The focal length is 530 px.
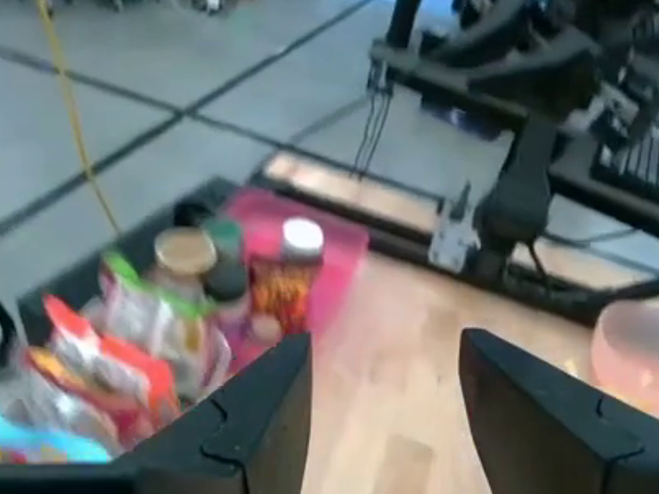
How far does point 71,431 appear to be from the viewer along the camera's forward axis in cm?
35.5

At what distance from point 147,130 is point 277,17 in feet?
7.572

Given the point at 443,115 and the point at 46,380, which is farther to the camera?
the point at 443,115

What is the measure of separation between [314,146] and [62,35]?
1.891 m

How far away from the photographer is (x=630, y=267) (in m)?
0.870

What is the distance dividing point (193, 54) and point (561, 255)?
3213mm

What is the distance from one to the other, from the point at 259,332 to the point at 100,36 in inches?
139.44

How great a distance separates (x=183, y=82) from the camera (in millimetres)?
3129

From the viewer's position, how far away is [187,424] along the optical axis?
0.067m

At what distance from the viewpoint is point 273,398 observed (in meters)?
0.075

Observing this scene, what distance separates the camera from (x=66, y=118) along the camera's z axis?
8.446 ft

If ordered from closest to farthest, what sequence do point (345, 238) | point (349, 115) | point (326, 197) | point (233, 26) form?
point (345, 238) < point (326, 197) < point (349, 115) < point (233, 26)

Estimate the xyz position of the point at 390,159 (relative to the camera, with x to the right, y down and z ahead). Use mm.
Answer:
(319, -460, 2801)

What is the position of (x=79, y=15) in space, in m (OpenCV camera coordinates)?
(-1.724, -1.594, 3.654)

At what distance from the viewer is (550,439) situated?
0.069m

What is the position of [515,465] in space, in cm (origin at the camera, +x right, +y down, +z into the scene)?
(2.8, 3.3, 8.0)

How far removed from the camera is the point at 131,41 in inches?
136.95

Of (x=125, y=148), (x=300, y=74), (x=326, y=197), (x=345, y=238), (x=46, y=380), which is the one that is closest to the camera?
(x=46, y=380)

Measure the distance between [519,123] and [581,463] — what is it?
99.6 centimetres

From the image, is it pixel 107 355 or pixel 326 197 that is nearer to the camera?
pixel 107 355

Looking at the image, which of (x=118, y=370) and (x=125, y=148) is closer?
(x=118, y=370)

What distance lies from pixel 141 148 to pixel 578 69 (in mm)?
2412

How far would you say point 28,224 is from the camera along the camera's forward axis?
1941 mm
